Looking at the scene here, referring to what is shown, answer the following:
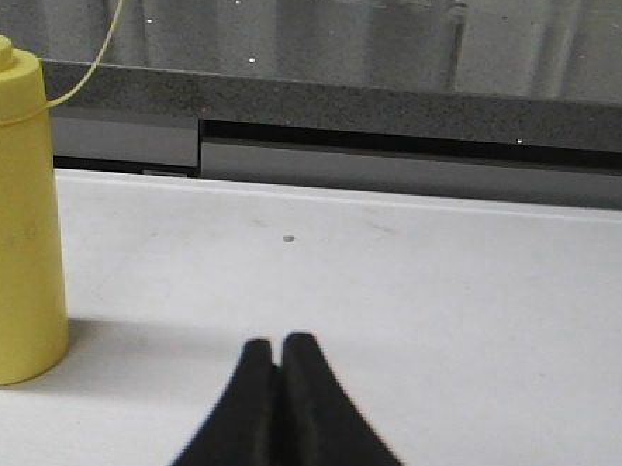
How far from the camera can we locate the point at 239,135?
0.598m

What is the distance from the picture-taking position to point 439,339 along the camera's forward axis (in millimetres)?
427

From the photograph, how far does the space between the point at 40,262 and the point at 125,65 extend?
26.2 centimetres

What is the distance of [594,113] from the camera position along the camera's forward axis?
0.559 metres

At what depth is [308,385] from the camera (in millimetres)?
96

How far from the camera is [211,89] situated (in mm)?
552

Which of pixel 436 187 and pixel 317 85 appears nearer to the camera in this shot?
pixel 317 85

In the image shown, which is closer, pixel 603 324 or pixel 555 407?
pixel 555 407

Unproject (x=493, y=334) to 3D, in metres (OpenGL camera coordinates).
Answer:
(0.112, -0.062, -0.437)

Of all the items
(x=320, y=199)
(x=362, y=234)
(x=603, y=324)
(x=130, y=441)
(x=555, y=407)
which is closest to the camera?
(x=130, y=441)

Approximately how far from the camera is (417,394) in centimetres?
38.2

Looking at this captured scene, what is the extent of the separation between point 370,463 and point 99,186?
528 millimetres

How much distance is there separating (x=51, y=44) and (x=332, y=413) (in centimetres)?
57.8

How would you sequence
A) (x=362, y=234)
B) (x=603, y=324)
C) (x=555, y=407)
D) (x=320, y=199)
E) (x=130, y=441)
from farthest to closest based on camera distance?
(x=320, y=199) → (x=362, y=234) → (x=603, y=324) → (x=555, y=407) → (x=130, y=441)

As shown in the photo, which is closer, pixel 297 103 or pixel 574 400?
pixel 574 400

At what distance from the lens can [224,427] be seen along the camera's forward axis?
0.085 m

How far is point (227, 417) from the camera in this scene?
0.286 feet

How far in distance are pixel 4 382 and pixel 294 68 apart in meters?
0.349

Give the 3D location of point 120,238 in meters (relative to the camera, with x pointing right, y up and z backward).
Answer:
(-0.139, -0.004, -0.499)

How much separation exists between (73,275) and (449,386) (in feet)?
0.809

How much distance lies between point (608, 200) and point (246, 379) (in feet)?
1.912

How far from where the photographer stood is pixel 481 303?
0.466m

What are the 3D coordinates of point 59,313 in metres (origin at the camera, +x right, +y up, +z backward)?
(-0.134, -0.043, -0.367)
